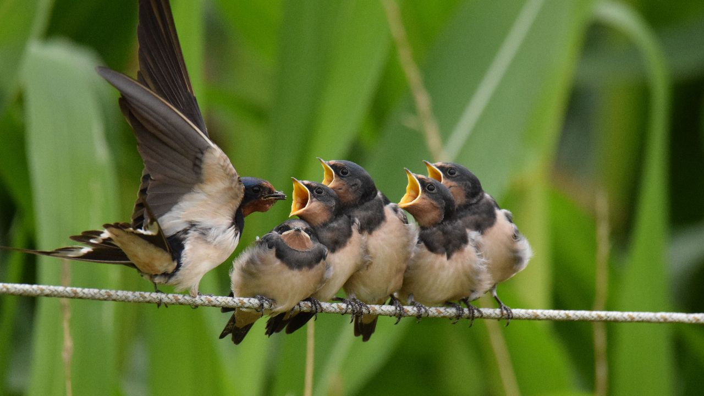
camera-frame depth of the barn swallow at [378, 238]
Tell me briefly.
Depth: 28.5 in.
